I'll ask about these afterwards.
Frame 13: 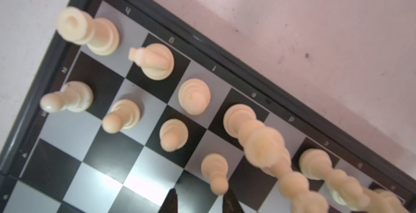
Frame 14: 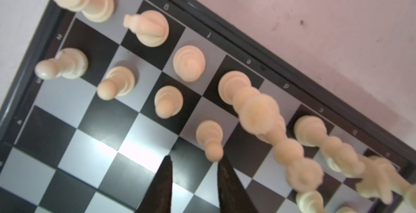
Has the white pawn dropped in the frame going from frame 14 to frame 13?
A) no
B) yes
B) yes
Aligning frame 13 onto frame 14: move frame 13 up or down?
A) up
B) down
A) up
